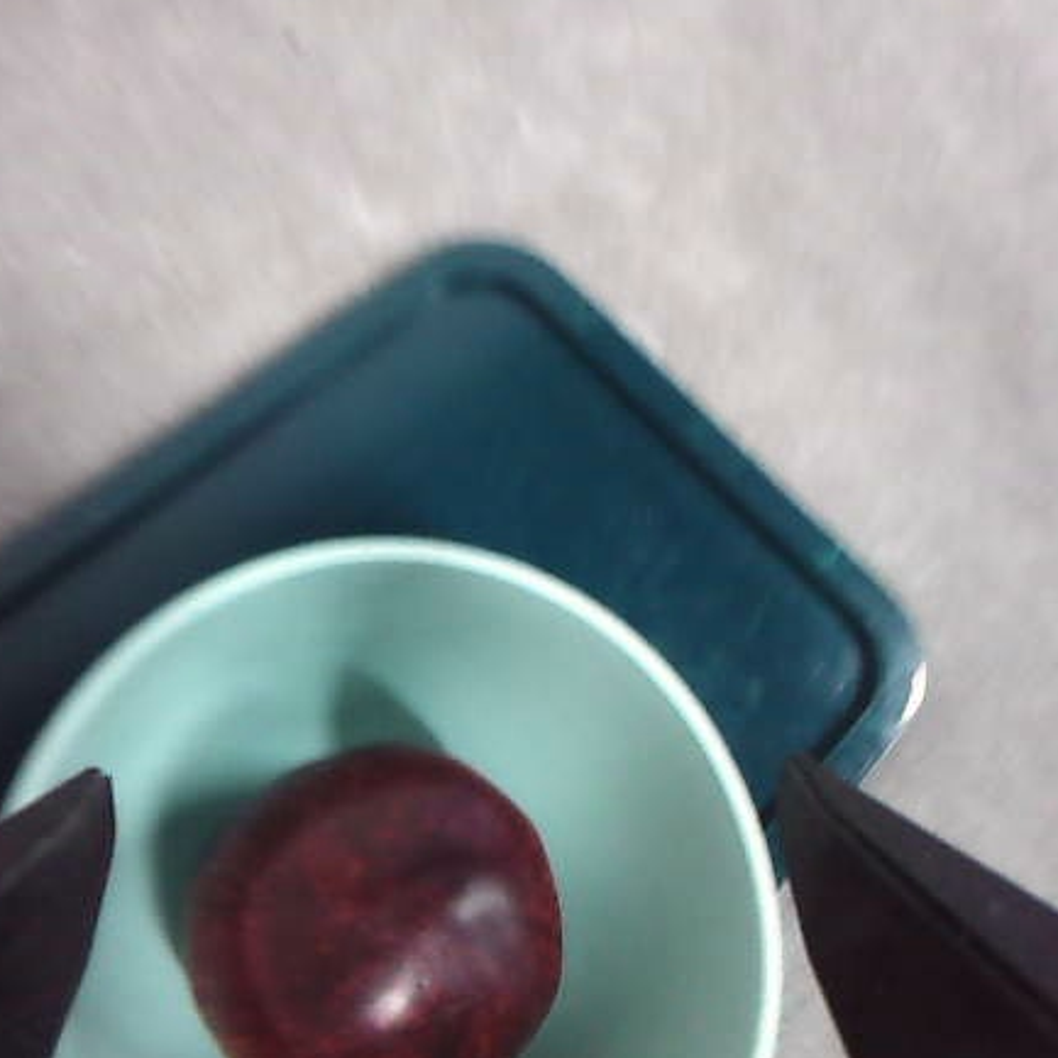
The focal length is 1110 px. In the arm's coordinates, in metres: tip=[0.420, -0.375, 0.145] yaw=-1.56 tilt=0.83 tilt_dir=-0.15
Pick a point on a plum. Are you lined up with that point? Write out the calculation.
Plum: pixel (377, 929)
Where the gripper would land, going straight down: (398, 873)
Gap right in the image ≈ -0.003 m
Gap up in the image ≈ -0.009 m
Image right, in the arm's axes = (cos(yaw), sin(yaw)) = (cos(-1.56), sin(-1.56)) = (0.011, -1.000)
Image up, in the arm's axes = (-sin(yaw), cos(yaw)) = (1.000, 0.011)
Move = gap right × image right + gap up × image up = -0.003 × (0.011, -1.000) + (-0.009) × (1.000, 0.011) = (-0.009, 0.003) m
New position = tip + move = (0.420, -0.375) + (-0.009, 0.003) = (0.411, -0.372) m
Length of the move = √((-0.009)² + 0.003²) = 0.009 m
Lined up (within 0.02 m)? 0.009 < 0.02, so yes
